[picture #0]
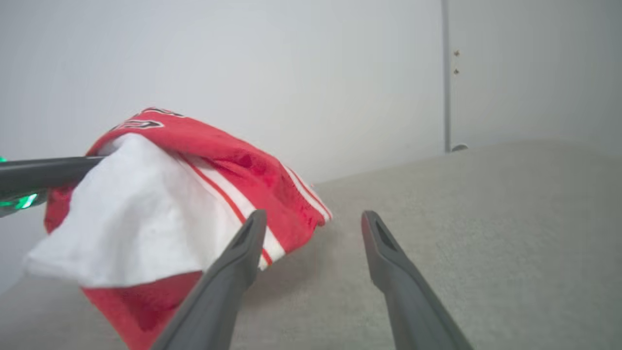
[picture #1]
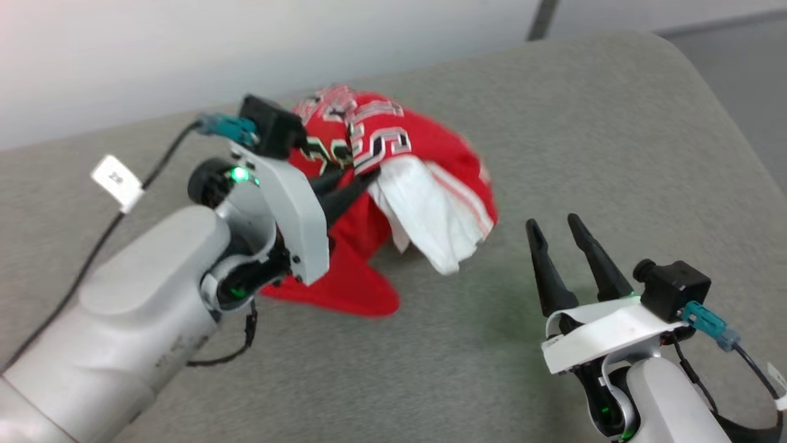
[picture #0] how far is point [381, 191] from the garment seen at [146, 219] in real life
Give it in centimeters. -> 27.6 centimeters
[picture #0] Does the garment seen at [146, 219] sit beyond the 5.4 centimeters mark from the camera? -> yes
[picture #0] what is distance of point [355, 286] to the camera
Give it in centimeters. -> 21.4 centimeters
